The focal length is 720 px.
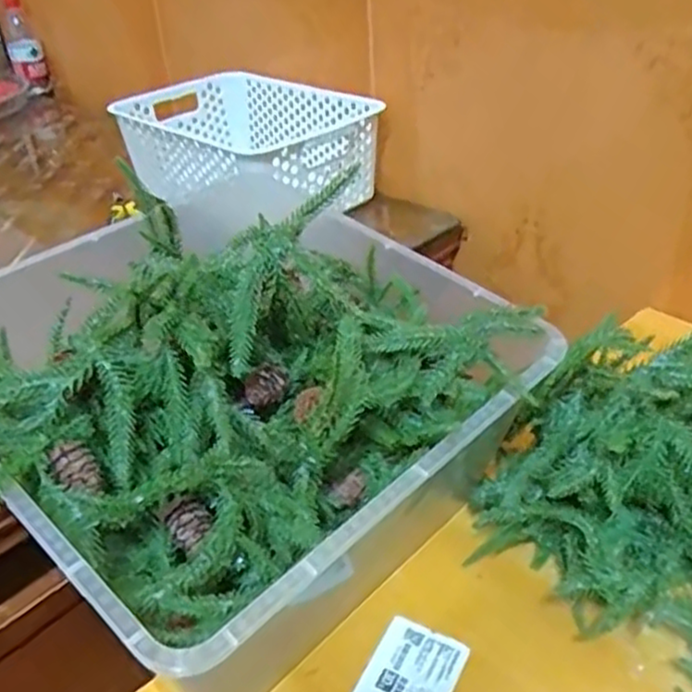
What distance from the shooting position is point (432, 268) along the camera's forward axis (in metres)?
0.502

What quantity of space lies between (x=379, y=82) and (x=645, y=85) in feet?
1.061

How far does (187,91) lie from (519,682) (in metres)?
0.908

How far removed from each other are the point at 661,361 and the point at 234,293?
277 mm

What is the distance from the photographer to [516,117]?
795 mm

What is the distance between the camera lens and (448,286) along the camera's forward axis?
1.608 feet

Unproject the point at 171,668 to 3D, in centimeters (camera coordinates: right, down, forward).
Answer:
(-6.5, 12.1, 27.1)

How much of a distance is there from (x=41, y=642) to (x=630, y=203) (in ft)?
2.213

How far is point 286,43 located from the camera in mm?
1528

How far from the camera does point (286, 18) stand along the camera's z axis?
4.823 ft

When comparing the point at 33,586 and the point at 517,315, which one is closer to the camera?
the point at 517,315

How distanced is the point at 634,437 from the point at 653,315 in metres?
0.334

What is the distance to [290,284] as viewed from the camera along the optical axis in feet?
1.380

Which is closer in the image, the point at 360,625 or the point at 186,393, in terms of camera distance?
the point at 186,393

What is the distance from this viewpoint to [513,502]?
0.453m

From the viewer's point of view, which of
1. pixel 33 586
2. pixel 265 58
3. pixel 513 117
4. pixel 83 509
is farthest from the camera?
pixel 265 58

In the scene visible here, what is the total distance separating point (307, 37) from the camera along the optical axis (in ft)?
4.915

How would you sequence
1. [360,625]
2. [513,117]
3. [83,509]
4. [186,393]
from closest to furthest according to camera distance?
[83,509] < [186,393] < [360,625] < [513,117]

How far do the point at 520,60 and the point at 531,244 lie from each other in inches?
7.69

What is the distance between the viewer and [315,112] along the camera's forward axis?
3.106ft

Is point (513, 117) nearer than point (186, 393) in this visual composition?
No

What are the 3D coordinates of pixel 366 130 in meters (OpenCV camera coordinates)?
(0.024, -0.245, 0.826)

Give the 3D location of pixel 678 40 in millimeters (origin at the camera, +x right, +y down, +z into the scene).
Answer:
(278, -255, 605)
